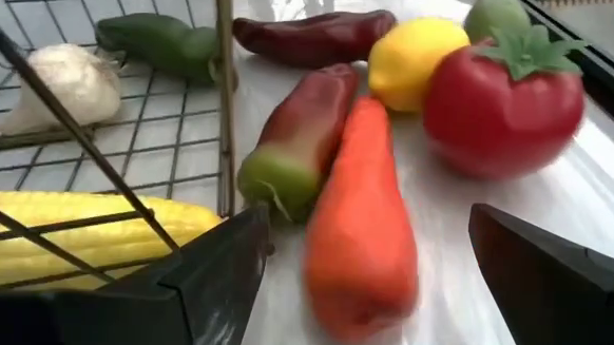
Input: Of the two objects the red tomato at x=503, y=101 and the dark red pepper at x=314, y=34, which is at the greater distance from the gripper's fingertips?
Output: dark red pepper
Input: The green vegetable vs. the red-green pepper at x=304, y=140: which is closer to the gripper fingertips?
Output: red-green pepper
